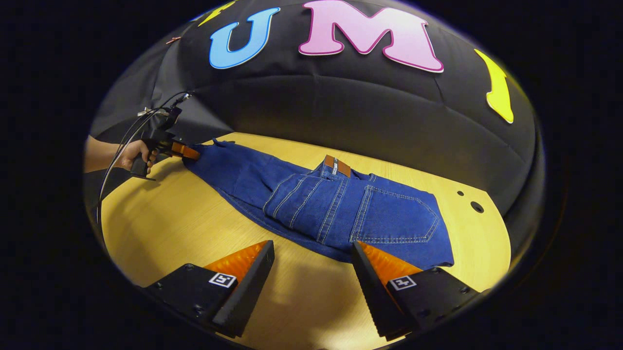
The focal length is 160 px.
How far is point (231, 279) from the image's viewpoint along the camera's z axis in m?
0.07

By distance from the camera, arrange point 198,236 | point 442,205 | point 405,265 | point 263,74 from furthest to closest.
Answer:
point 263,74, point 442,205, point 198,236, point 405,265

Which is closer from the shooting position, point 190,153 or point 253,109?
point 190,153

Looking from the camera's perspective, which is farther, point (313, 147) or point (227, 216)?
point (313, 147)

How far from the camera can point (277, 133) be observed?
0.56 m

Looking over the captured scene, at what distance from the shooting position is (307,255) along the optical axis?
175mm

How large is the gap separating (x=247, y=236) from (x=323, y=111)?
0.40 meters

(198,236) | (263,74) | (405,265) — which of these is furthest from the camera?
(263,74)

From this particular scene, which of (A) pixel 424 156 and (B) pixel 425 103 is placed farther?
(A) pixel 424 156

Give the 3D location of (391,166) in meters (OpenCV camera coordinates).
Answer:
(0.239, -0.044, 0.430)

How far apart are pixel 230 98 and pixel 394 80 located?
58.4 centimetres

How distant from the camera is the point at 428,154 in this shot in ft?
1.18

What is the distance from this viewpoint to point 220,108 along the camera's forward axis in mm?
553

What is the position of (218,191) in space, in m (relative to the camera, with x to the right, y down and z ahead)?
(-0.191, 0.030, 0.274)

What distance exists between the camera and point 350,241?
0.574 ft

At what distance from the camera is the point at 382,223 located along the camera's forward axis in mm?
192

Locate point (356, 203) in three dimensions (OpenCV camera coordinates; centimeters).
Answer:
(6.3, 4.1, 21.8)

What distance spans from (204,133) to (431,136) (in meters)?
0.95

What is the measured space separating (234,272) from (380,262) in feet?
0.36

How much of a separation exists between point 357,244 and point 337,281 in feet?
0.20

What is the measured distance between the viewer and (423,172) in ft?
1.32

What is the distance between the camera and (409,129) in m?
0.34

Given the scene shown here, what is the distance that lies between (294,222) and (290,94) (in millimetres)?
411
